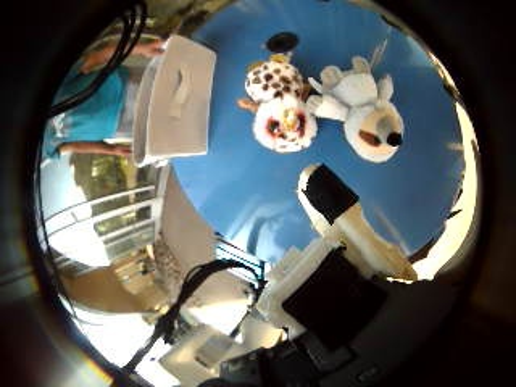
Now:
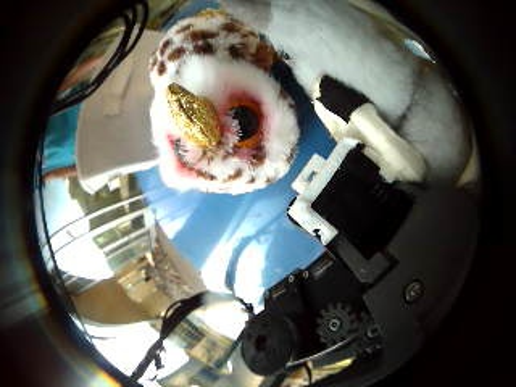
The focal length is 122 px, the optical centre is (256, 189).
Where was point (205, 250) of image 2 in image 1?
[239, 212]
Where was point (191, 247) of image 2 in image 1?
[223, 213]
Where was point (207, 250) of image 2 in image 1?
[241, 212]
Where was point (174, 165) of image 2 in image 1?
[264, 133]
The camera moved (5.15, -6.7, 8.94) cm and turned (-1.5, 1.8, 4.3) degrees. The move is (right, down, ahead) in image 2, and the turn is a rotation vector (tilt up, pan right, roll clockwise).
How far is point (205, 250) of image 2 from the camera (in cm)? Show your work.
Same point in image 1: (239, 212)
Lens distortion: too large to triangulate
Depth ≈ 21.5 cm
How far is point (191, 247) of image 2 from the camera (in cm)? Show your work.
Same point in image 1: (223, 213)
Lens distortion: too large to triangulate
Depth ≈ 24.4 cm
